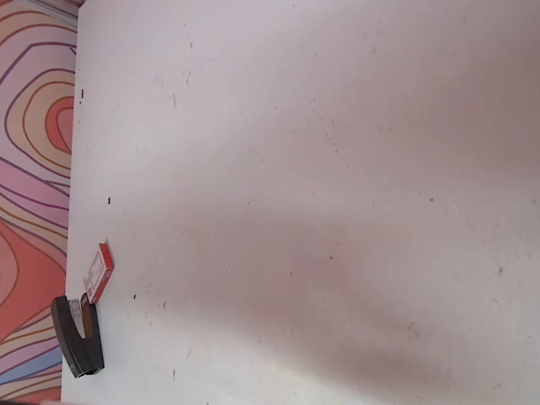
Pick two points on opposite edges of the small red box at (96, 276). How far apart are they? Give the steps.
Physical size: about 7.4 cm
Edge pixels: (87, 299), (109, 249)
Size in pixels = sqrt((109 - 87)^2 + (299 - 249)^2) = 55 px
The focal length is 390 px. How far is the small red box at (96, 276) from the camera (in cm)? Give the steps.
Depth = focal length * physical size / size in pixels = 390 * 7.4 / 55 = 52.5 cm
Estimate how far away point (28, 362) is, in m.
0.62
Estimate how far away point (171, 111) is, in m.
0.41
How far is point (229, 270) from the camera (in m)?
0.33
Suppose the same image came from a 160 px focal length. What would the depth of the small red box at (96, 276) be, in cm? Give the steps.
Depth = focal length * physical size / size in pixels = 160 * 7.4 / 55 = 21.5 cm
